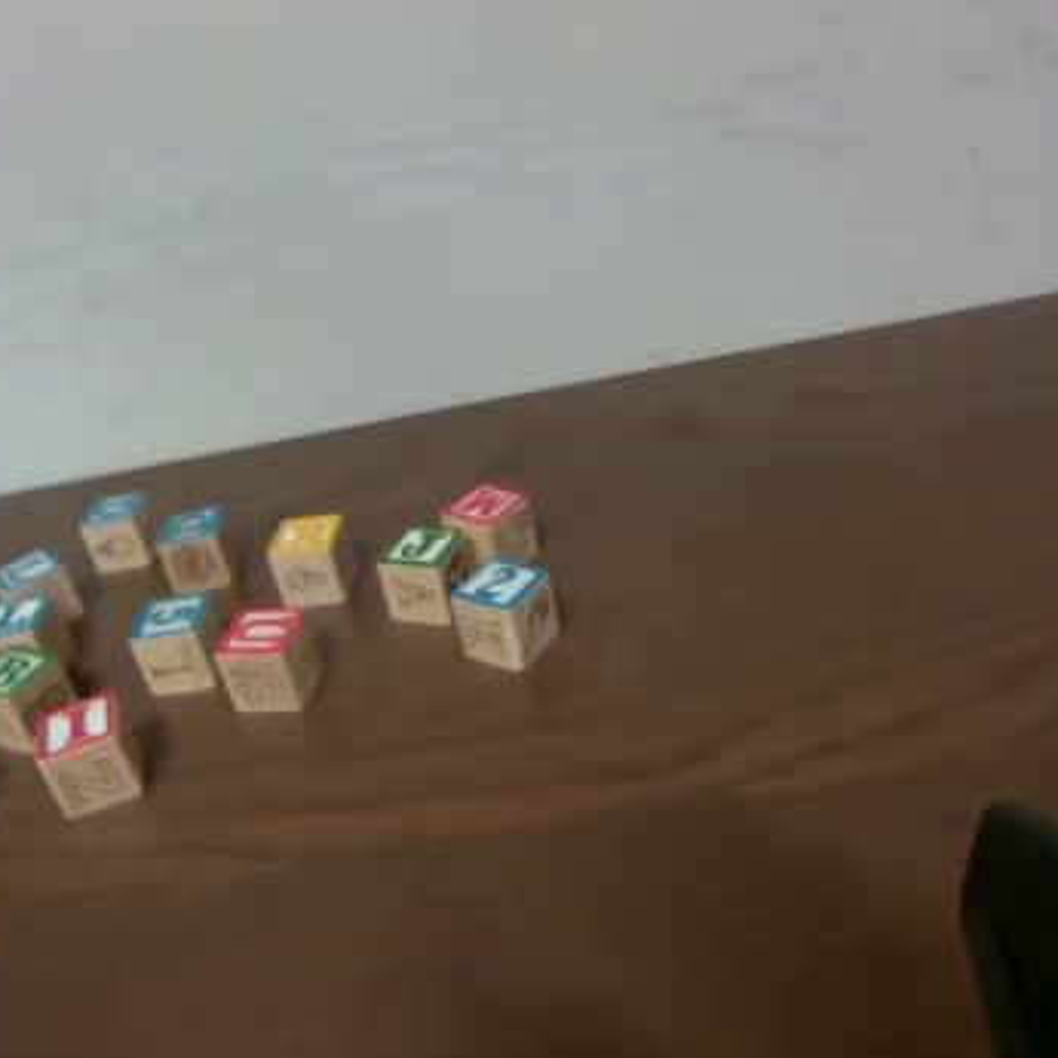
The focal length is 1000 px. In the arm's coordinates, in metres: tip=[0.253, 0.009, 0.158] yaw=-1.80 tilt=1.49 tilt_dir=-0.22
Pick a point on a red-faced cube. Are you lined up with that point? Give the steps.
Red-faced cube: at (87, 746)
Going straight down, the gripper lands: below the image
Offset right in the image ≈ -0.156 m
Offset up in the image ≈ 0.207 m
Image right, in the arm's axes = (cos(yaw), sin(yaw)) = (cos(-1.80), sin(-1.80)) = (-0.227, -0.974)
Image up, in the arm's axes = (-sin(yaw), cos(yaw)) = (0.974, -0.227)
Move = offset right * image right + offset up * image up = -0.156 * (-0.227, -0.974) + 0.207 * (0.974, -0.227) = (0.237, 0.105) m
Goal = tip + move = (0.253, 0.009) + (0.237, 0.105) = (0.490, 0.114) m
Length of the move = sqrt(0.237^2 + 0.105^2) = 0.259 m
Lined up (within 0.02 m)? 0.259 >= 0.02, so no
